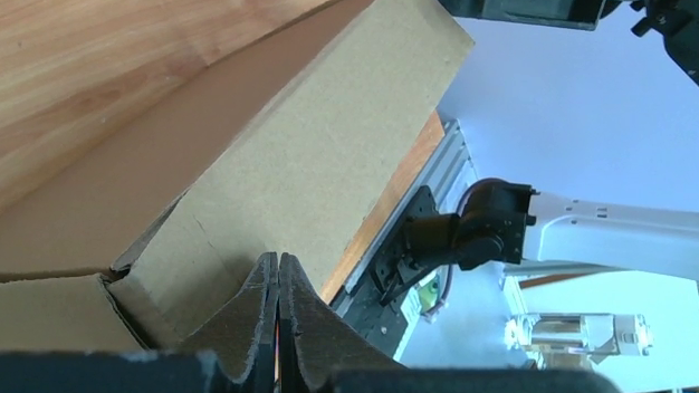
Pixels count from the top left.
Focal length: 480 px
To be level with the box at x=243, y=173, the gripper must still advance 2.6 centimetres.
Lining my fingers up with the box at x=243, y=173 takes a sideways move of 1.1 centimetres to the left.
